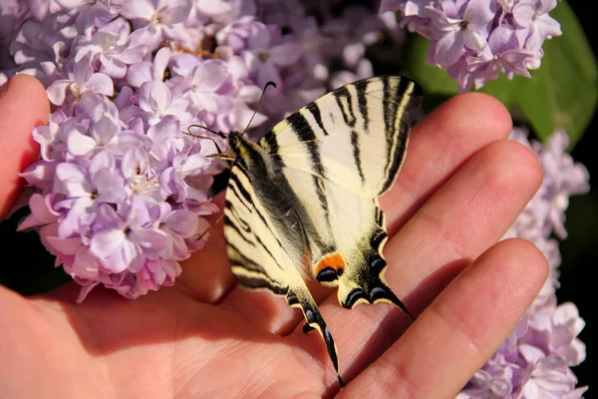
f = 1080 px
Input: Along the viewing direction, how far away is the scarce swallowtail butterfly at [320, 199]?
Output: 263 millimeters.
